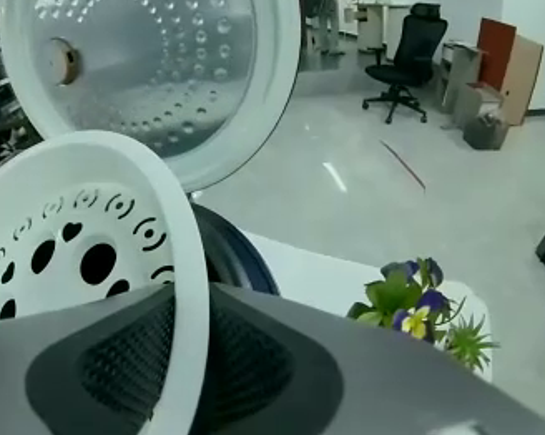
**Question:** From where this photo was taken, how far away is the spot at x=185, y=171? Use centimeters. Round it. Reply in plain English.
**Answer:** The estimated depth of the spot at x=185, y=171 from the camera is 19 centimeters.

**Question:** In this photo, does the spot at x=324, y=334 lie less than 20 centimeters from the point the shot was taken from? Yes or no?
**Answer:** yes

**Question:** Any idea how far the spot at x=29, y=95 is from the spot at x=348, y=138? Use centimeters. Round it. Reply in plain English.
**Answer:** A straight line from the spot at x=29, y=95 to the spot at x=348, y=138 would be 229 centimeters long.

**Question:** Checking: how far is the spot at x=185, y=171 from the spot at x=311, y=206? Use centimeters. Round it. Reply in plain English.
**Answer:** The distance of the spot at x=185, y=171 from the spot at x=311, y=206 is about 149 centimeters.

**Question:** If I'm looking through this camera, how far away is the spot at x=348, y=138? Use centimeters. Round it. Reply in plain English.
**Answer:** The depth of the spot at x=348, y=138 is 217 centimeters.

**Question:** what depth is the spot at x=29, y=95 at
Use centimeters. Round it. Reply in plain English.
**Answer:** From the lens, the spot at x=29, y=95 is about 14 centimeters away.

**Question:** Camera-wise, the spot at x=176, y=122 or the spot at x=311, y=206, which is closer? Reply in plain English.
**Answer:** Between the spot at x=176, y=122 and the spot at x=311, y=206, the lens is nearest to the spot at x=176, y=122.

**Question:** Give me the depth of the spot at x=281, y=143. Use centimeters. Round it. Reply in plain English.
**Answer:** The range from the camera to the spot at x=281, y=143 is 215 centimeters.

